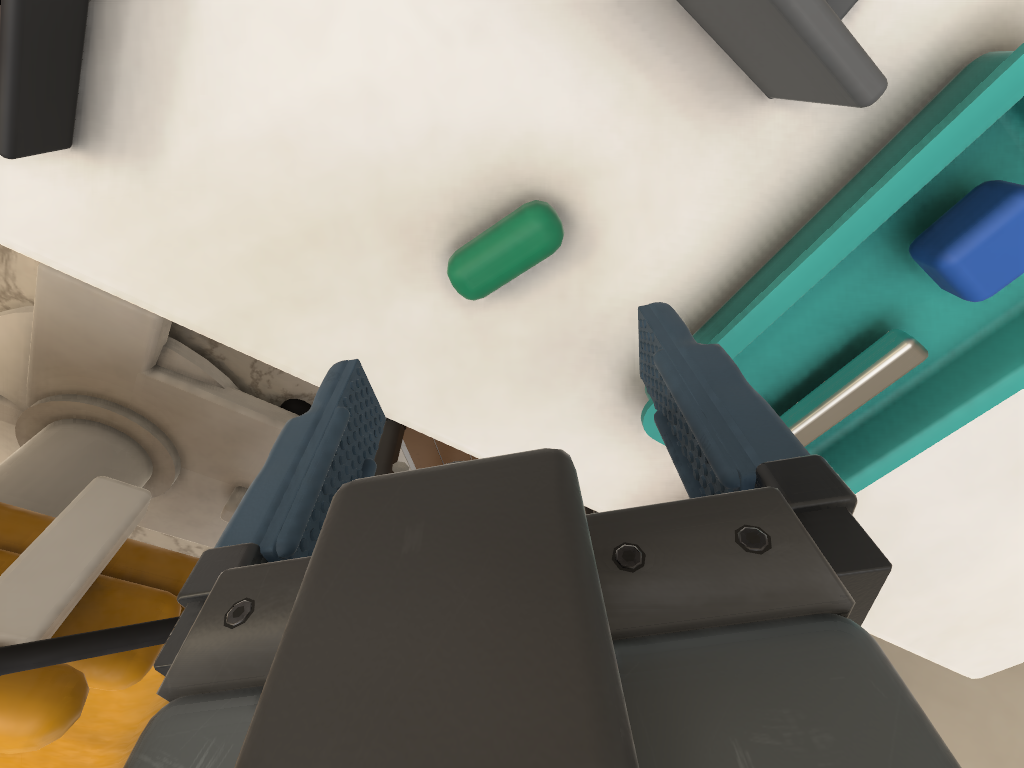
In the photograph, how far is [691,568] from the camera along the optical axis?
62 millimetres

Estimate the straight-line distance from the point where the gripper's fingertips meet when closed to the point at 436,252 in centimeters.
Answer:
7.1

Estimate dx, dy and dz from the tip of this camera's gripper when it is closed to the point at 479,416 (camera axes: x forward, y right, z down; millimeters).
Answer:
(93, -15, 25)

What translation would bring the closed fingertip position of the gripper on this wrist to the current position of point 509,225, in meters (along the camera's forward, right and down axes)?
(0.015, 0.002, -0.055)

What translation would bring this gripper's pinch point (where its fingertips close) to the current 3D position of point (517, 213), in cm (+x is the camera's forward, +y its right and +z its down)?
(1.6, 0.5, -6.0)

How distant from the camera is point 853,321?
0.722ft

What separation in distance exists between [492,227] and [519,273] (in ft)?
0.069

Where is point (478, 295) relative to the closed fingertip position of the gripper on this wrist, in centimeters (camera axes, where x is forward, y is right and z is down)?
(2.9, -1.1, -3.1)

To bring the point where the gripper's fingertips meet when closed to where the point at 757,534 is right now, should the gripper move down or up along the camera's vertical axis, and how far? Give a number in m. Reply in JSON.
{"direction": "down", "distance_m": 0.028}

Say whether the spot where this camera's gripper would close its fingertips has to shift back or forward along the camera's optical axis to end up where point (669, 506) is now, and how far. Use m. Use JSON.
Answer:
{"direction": "back", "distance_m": 0.087}

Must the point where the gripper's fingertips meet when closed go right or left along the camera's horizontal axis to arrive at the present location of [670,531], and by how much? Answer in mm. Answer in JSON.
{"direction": "right", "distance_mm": 27}

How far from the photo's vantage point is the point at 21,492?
102.7cm

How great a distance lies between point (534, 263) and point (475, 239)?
0.085 ft

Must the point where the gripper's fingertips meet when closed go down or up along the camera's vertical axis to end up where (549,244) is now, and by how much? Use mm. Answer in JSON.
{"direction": "up", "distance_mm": 48}

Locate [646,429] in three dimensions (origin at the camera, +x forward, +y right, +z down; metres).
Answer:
(0.221, 0.066, 0.022)

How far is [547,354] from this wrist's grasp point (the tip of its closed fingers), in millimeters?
74

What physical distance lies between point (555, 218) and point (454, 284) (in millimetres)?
48

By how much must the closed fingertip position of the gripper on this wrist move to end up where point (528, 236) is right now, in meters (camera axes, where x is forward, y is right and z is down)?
(0.014, 0.010, -0.050)

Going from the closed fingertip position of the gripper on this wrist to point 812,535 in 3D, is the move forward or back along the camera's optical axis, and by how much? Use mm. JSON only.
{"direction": "back", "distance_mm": 85}

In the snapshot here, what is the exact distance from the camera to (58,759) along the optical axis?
98.8 cm
